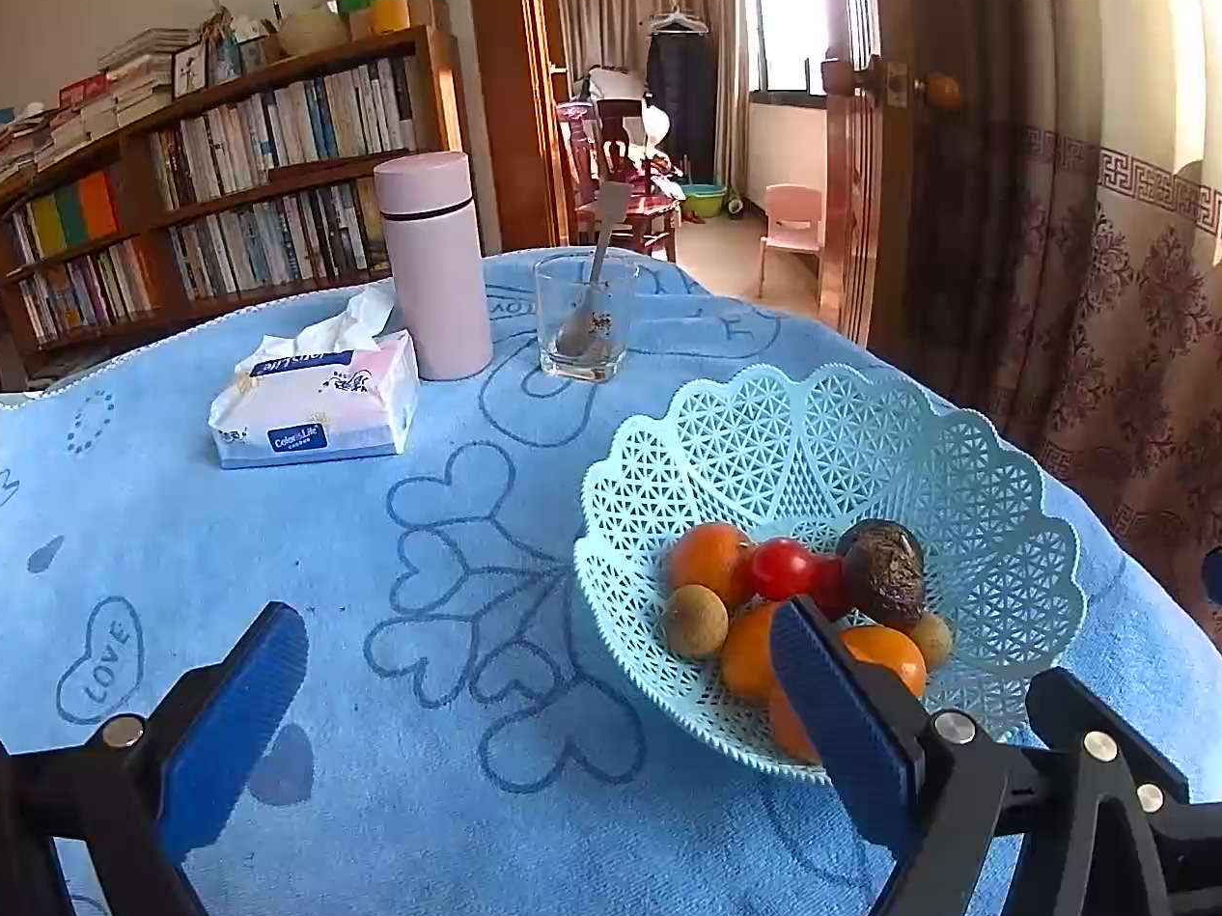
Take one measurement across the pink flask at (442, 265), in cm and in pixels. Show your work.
Physical size ~ 6.1 cm
Edges: (393, 273), (481, 260)
Size in pixels = sqrt((481 - 393)**2 + (273 - 260)**2) = 89 px
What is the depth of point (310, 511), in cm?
31.2
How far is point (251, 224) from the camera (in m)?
1.229
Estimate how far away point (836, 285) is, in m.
1.420
